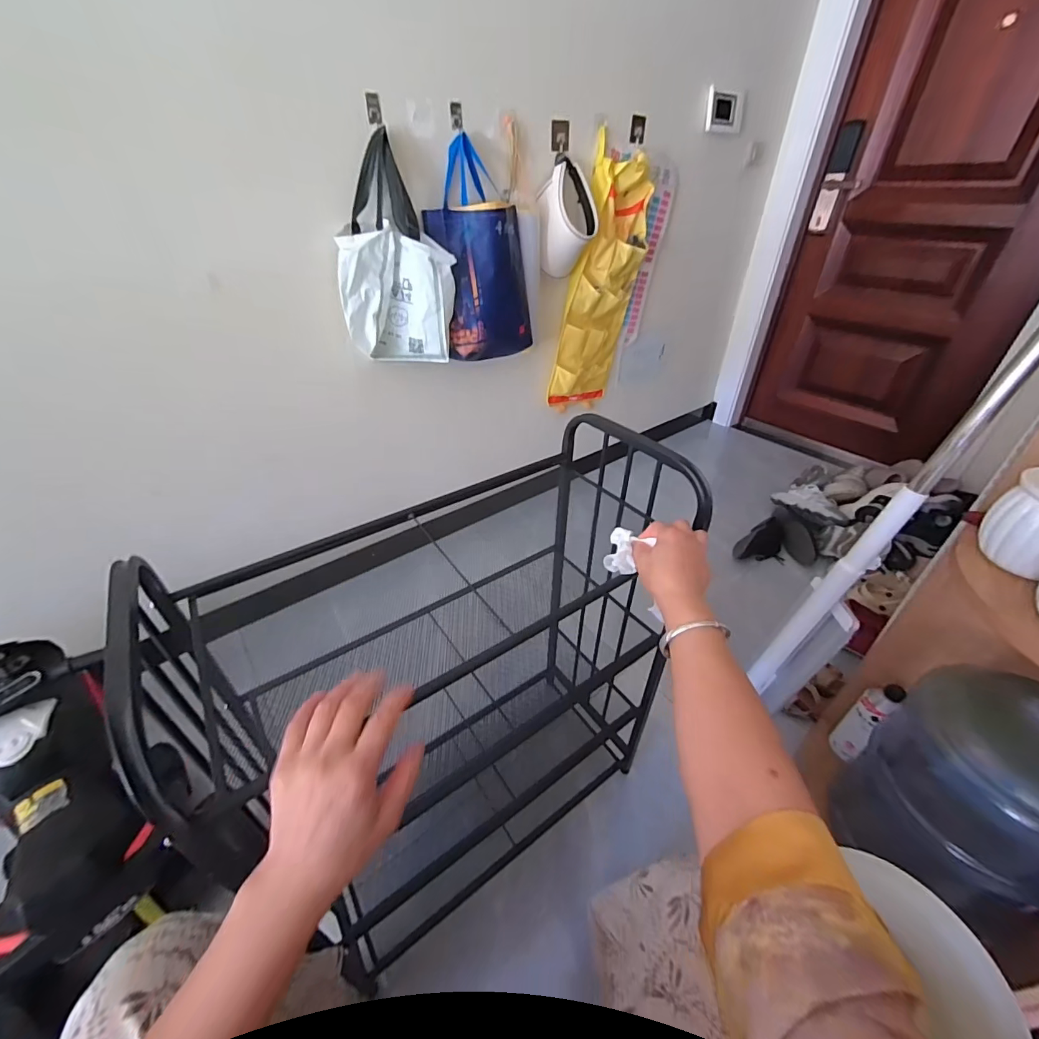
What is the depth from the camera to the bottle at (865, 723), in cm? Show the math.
Edges: (895, 684), (836, 757)
True size across the line of sight ~ 18.6 cm
Size in pixels = sqrt((895 - 836)**2 + (757 - 684)**2) = 94 px
Focal length ~ 440 px
Depth = focal length * true size / size in pixels = 440 * 18.6 / 94 = 87.1 cm
